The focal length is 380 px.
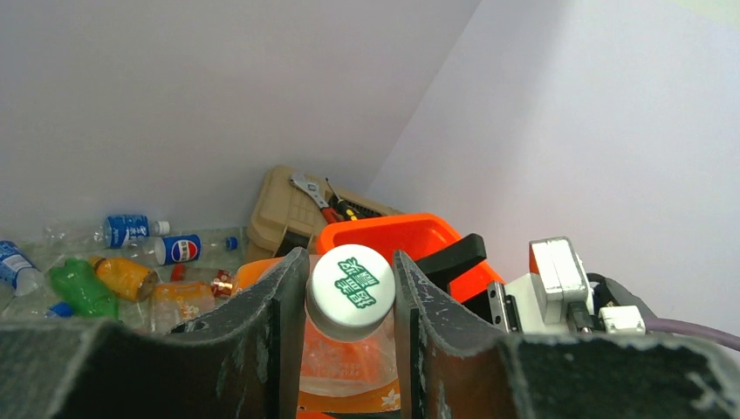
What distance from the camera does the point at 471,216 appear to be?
0.936 m

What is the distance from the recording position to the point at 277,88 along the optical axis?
78.3cm

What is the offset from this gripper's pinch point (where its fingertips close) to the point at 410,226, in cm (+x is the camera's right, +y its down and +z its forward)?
(7.9, 0.8, 51.2)

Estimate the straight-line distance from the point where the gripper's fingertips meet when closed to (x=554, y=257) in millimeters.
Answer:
141

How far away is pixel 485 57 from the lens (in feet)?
2.923

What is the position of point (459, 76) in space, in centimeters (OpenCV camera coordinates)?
(22.7, -34.1, 94.4)

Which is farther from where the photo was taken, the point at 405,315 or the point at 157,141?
the point at 157,141

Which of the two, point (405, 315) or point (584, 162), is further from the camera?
point (584, 162)

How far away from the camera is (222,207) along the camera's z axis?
91.5cm

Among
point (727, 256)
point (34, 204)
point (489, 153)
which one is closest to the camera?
point (727, 256)

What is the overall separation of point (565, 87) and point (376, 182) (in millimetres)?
576

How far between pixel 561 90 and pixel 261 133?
0.646 meters

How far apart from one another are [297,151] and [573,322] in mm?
797

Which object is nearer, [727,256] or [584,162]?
[727,256]

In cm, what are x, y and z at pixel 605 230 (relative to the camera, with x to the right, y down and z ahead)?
(46.1, 3.7, 72.9)

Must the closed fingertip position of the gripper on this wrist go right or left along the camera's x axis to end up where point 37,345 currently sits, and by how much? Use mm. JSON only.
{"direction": "left", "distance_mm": 24}

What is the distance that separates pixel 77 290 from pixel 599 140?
3.237ft

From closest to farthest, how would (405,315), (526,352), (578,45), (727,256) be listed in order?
(526,352) → (405,315) → (727,256) → (578,45)

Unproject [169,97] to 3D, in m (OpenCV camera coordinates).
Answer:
(-0.361, -0.208, 0.677)

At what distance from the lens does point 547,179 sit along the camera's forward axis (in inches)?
31.60

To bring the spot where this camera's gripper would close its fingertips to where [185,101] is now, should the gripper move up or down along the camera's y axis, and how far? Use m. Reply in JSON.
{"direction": "up", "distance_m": 0.223}

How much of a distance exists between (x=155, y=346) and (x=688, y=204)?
2.703ft

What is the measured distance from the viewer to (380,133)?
104.7cm

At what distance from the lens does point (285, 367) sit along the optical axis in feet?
0.325

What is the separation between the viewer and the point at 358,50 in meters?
0.824

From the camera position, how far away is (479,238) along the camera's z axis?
11.53 inches

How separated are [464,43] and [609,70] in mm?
345
